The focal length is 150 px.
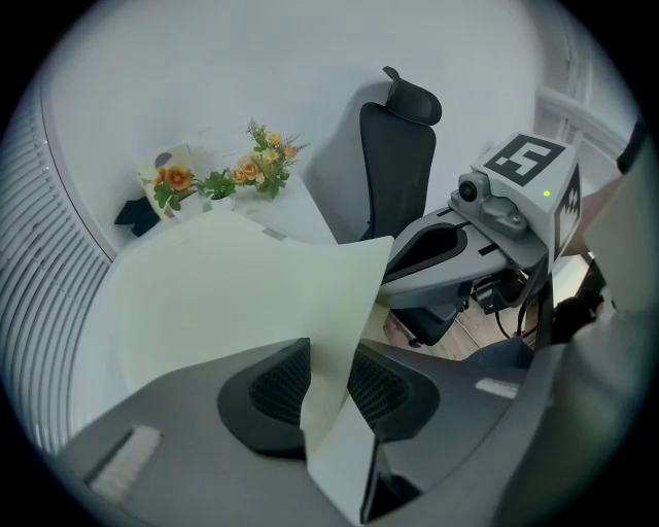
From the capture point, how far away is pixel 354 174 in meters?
0.619

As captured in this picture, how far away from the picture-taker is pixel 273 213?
33.8 centimetres

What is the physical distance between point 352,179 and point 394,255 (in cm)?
62.4

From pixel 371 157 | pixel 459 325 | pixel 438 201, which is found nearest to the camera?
pixel 371 157

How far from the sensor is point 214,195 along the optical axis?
296mm

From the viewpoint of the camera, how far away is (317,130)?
0.449 m

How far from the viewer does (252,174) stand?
0.309m

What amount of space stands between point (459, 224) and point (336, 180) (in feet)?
1.962

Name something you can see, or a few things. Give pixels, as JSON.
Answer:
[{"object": "thin sheet", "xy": [238, 288]}]

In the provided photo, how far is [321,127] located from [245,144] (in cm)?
27.0

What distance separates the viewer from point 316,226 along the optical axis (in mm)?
305

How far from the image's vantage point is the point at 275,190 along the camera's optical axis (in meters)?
0.372

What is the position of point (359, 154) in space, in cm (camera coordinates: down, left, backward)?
(-44.2, -12.7, -55.7)

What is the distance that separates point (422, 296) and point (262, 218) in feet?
1.098

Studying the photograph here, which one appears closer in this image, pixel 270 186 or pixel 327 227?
pixel 327 227

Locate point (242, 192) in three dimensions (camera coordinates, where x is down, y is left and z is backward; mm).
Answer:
(-208, 259, -406)

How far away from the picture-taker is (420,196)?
0.659 metres

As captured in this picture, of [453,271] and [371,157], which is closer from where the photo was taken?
[453,271]
